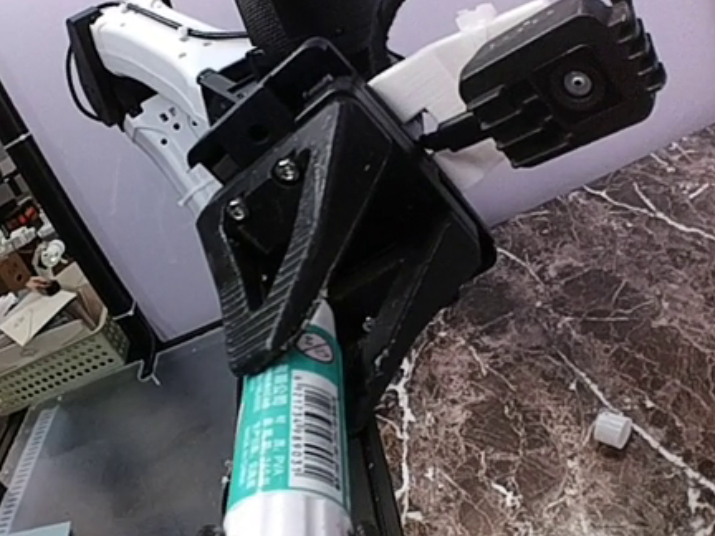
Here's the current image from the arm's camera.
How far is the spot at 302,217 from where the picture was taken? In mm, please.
139 millimetres
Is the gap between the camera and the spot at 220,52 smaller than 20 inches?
yes
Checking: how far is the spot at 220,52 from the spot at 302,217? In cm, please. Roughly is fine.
24 centimetres
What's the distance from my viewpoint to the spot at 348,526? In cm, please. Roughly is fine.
9 centimetres
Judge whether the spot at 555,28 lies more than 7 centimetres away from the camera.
yes
